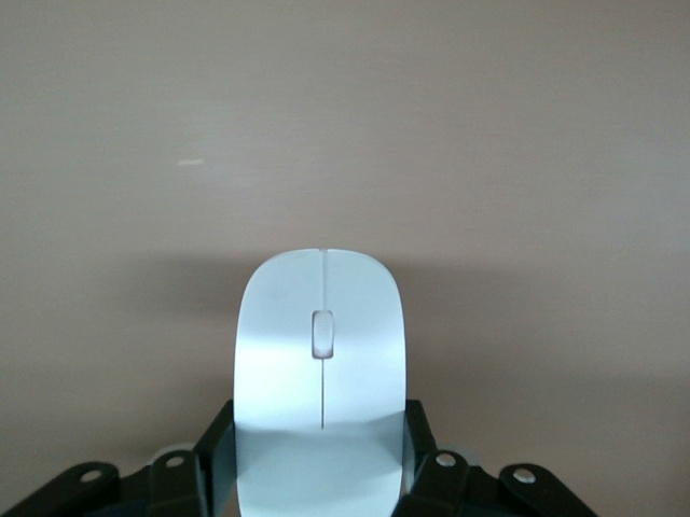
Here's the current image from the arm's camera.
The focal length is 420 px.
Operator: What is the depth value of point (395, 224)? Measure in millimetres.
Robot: 223
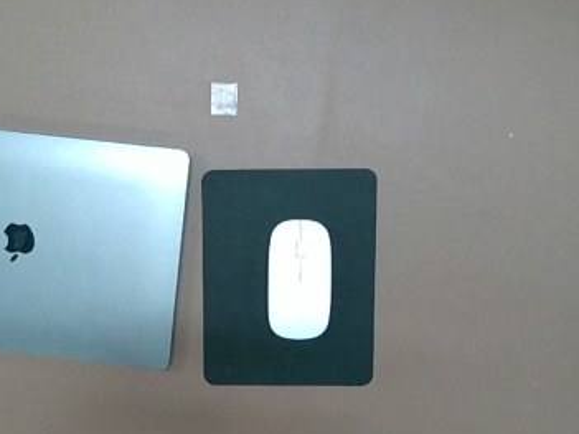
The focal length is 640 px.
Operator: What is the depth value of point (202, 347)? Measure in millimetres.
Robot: 608
